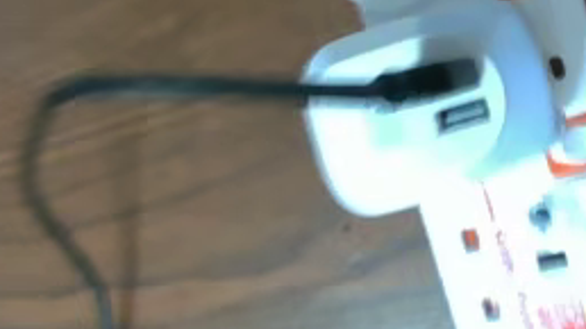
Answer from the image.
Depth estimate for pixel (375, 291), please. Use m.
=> approx. 0.269 metres
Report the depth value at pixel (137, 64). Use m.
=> approx. 0.297 metres
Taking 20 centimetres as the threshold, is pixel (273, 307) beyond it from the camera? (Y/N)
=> Y
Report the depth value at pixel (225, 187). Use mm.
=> approx. 289 millimetres
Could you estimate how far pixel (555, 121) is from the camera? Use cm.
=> approx. 18.3 centimetres
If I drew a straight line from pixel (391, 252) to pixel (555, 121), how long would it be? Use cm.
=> approx. 9.7 centimetres
